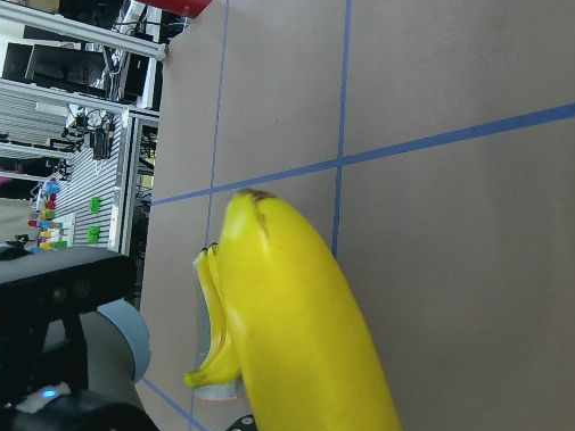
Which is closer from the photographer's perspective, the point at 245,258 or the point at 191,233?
the point at 245,258

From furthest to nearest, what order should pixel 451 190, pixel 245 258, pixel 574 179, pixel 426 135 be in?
pixel 426 135
pixel 451 190
pixel 574 179
pixel 245 258

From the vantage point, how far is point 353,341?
15.4cm

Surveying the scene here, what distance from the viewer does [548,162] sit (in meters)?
0.376

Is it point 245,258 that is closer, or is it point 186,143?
point 245,258

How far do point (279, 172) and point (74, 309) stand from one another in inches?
20.29

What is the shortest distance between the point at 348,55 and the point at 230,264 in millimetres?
501

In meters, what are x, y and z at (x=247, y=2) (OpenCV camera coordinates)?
(-0.068, -0.366, 0.892)

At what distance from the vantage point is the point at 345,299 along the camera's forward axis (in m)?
0.162

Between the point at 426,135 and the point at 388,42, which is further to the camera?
the point at 388,42

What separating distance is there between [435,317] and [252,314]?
33.8 centimetres

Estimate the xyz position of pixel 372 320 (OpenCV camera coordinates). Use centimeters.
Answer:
(8.6, 10.5, 52.9)

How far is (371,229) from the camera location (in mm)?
544

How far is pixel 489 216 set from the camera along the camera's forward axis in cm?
41.7

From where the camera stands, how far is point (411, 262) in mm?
490

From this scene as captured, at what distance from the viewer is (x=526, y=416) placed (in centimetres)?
37.4

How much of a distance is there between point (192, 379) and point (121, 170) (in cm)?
132.2

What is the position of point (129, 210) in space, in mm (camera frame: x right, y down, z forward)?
(-541, -16, 1815)

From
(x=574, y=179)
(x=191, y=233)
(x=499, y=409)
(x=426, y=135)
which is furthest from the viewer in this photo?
(x=191, y=233)

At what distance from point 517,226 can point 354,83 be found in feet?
0.901

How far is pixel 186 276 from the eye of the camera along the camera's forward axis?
39.92 inches

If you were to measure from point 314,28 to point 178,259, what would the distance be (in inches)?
22.56

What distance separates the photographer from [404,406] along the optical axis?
48.0 cm
